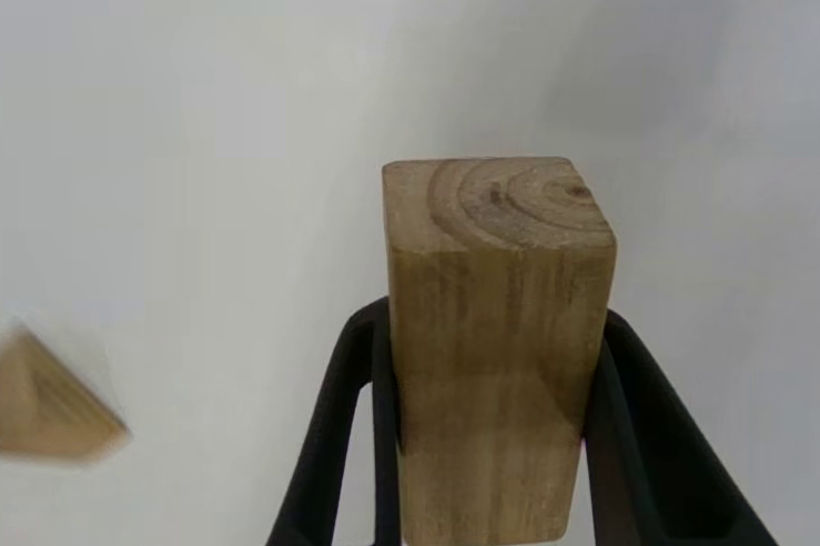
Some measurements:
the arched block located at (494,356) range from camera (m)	0.098
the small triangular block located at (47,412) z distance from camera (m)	0.229
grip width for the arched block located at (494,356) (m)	0.028
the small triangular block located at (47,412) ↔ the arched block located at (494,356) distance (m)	0.188
